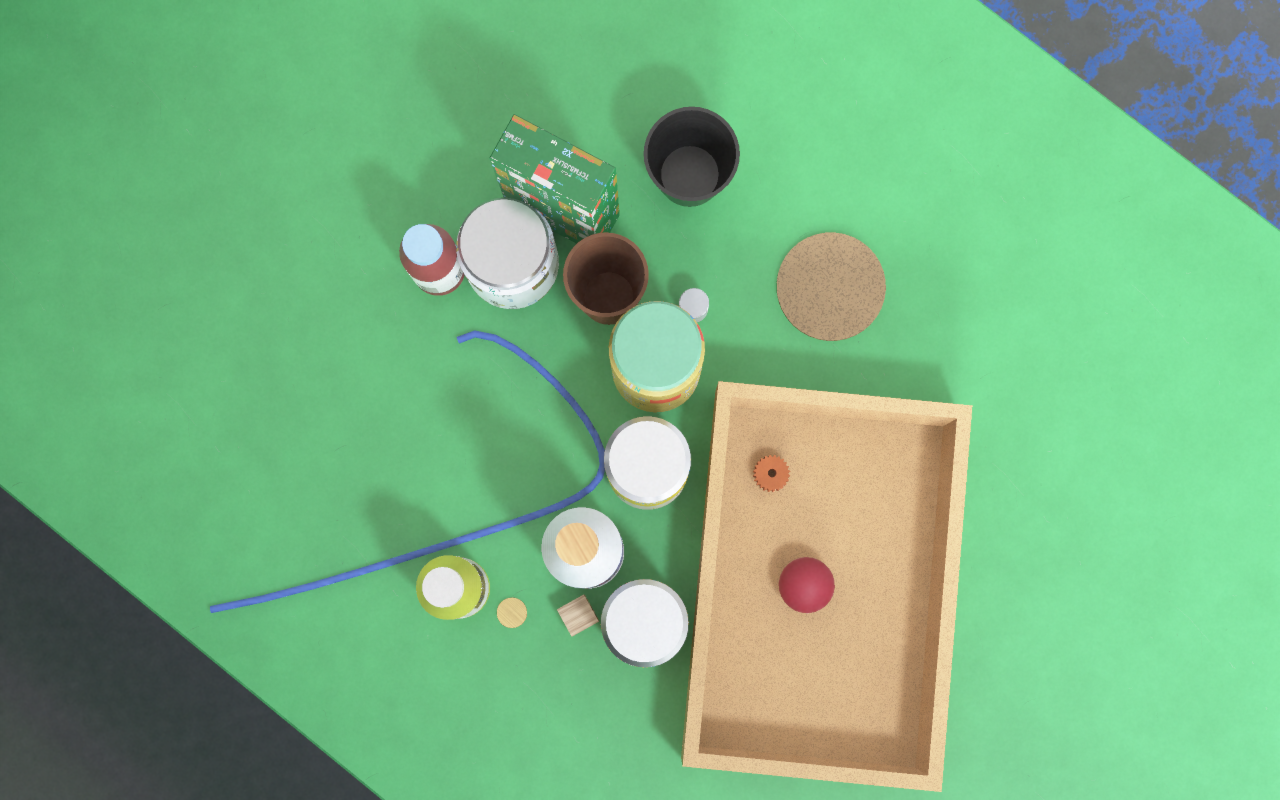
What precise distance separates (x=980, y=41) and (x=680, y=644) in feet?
1.882

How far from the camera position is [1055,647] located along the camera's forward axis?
1.564m

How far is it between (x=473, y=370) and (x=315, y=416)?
0.445ft

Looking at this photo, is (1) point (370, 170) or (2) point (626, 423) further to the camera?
(1) point (370, 170)

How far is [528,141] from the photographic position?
142.5 cm

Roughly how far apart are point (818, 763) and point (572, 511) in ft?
0.927

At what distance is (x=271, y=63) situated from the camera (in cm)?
161.7

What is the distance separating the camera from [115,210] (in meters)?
1.605

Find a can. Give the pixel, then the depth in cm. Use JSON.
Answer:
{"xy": [647, 462], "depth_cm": 145.9}

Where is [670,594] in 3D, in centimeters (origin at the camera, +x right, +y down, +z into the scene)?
(2.3, 14.7, 144.9)

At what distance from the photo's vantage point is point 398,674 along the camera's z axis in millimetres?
1565

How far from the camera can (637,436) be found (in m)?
1.461

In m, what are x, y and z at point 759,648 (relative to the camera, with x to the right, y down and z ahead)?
(0.097, 0.202, 1.562)

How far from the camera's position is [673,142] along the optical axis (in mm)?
1586

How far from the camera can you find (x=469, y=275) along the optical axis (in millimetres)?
1515

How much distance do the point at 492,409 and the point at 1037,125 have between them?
20.19 inches

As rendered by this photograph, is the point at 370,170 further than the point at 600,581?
Yes
